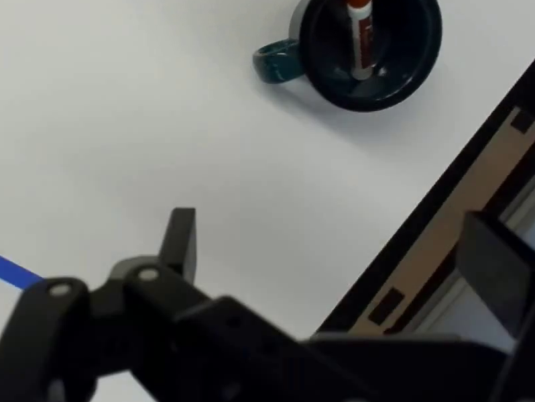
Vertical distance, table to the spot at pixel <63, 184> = 0.0 inches.
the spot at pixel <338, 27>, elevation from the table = 1.3 inches.
